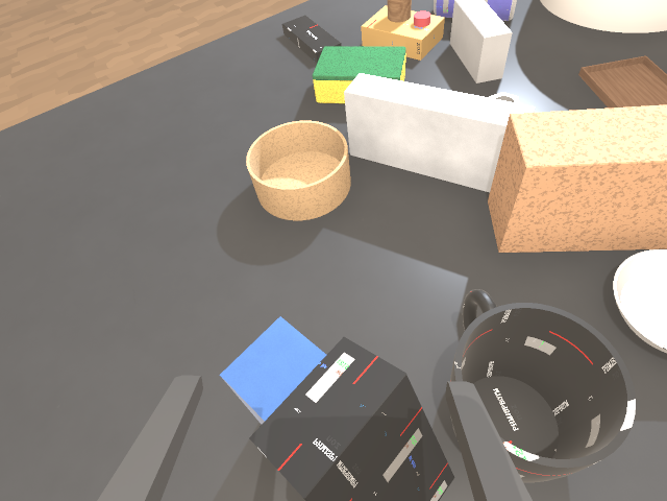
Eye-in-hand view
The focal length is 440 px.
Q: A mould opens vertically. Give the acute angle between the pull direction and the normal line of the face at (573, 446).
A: approximately 82 deg
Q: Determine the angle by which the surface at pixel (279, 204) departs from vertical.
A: approximately 1 deg
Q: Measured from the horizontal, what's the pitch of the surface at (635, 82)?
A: approximately 0 deg
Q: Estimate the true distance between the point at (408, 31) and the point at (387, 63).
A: approximately 0.096 m
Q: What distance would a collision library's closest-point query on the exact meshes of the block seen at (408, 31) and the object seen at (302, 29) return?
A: approximately 0.033 m
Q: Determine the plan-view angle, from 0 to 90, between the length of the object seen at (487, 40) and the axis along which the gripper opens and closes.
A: approximately 79 deg
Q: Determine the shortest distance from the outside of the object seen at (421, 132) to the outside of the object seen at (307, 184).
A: approximately 0.014 m
